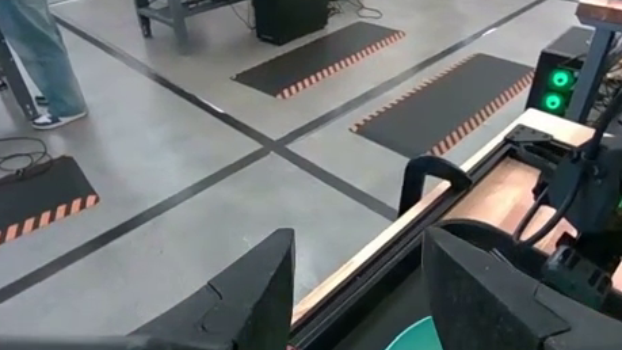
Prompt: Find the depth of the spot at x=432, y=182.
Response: 670 millimetres

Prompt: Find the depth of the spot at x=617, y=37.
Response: 1416 millimetres

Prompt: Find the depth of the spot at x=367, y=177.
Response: 2051 millimetres

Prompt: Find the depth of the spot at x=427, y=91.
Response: 2708 millimetres

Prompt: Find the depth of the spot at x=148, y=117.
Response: 2557 millimetres

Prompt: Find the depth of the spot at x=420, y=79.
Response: 2851 millimetres

